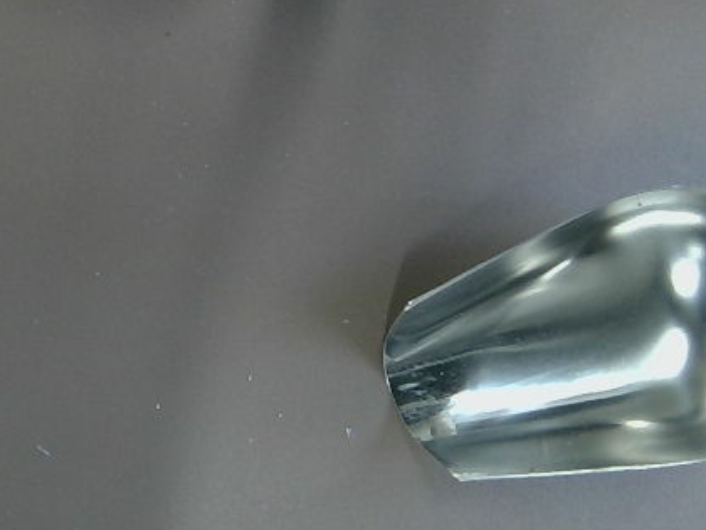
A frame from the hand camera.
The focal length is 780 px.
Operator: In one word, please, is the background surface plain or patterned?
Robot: Plain
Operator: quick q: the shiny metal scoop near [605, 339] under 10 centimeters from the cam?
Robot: No
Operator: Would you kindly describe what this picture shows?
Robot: A shiny, curved metal scoop reaches in from the right over a flat grey surface with a few tiny light specks on it.
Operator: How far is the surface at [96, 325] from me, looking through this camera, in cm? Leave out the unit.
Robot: 29.5
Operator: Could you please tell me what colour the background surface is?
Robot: Brownish grey
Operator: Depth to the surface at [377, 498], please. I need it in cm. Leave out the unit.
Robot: 31.0
